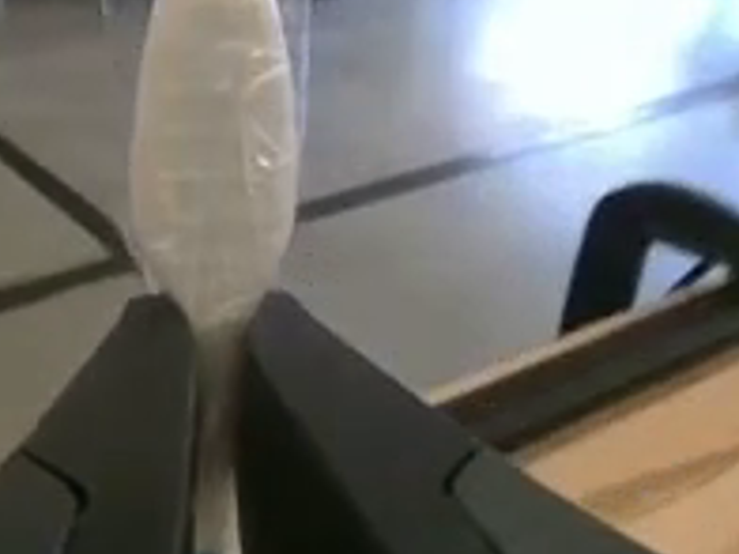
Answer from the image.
**Question:** Could you estimate how far the point at x=518, y=220 is from the camera (m)?
**Answer:** about 2.64 meters

**Question:** The point at x=420, y=288 or the toothbrush seen at x=209, y=122: which one is nearer the camera?
**Answer:** the toothbrush seen at x=209, y=122

**Question:** What's the spatial distance between the point at x=420, y=288 and the toothbrush seen at x=209, y=122 (m)?
**Answer:** about 2.25 meters

**Question:** Please report the distance between the lens and the point at x=695, y=163. Report lengths in m.
**Answer:** about 2.98 meters

